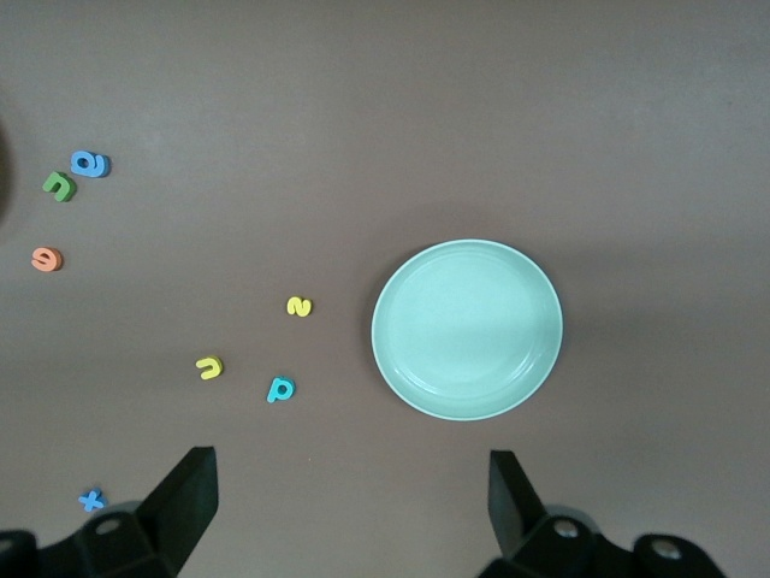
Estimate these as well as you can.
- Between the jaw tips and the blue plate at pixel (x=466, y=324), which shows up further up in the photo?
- The blue plate at pixel (x=466, y=324).
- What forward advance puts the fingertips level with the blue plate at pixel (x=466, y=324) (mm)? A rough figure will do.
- 340 mm.
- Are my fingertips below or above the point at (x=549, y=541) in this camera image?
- Above.
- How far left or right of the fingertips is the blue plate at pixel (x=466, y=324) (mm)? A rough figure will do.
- Right by 98 mm.
